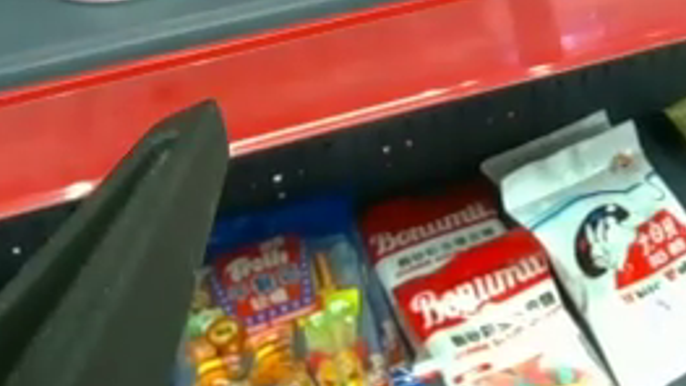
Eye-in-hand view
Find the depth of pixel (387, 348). approximately 0.676 m
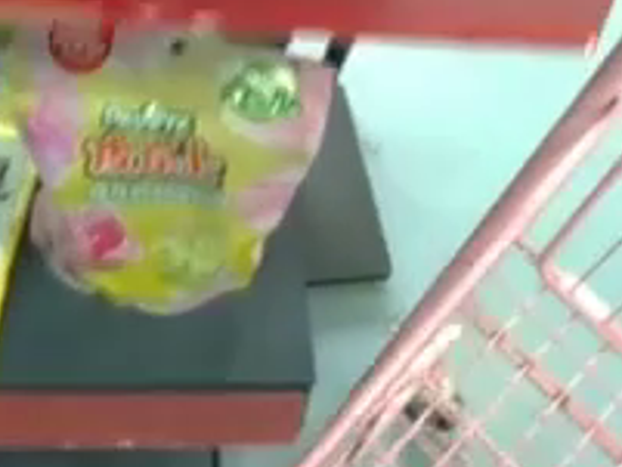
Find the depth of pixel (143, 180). approximately 0.574 m
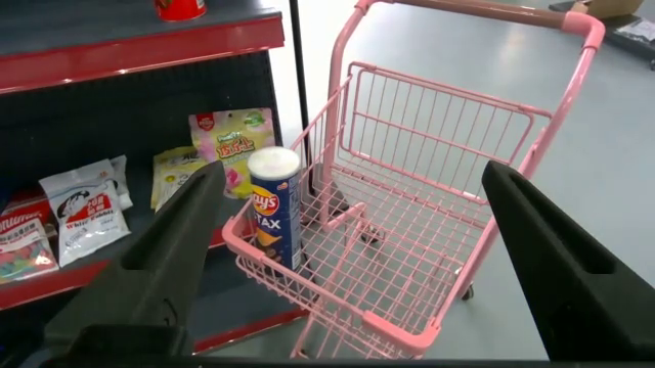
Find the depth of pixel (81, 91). approximately 0.748 m
